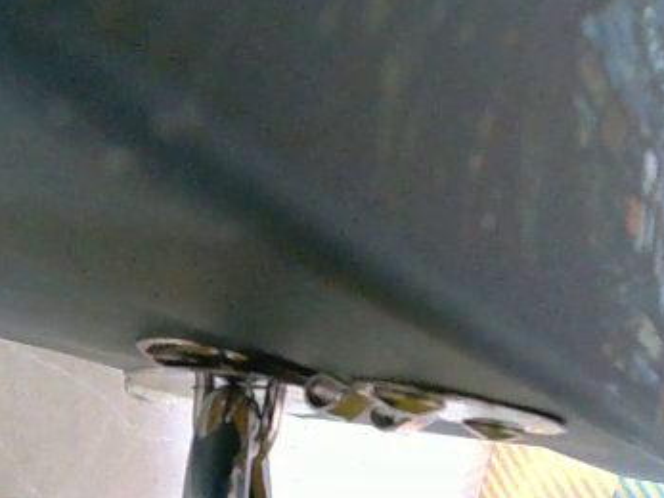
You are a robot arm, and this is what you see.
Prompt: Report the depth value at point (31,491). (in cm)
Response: around 14.7 cm

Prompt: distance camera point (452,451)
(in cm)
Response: around 43.6 cm

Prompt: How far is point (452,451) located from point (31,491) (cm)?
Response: around 32.4 cm

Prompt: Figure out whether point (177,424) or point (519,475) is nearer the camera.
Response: point (177,424)

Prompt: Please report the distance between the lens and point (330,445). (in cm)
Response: around 28.0 cm

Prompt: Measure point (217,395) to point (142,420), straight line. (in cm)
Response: around 11.7 cm

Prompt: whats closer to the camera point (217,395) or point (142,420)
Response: point (217,395)

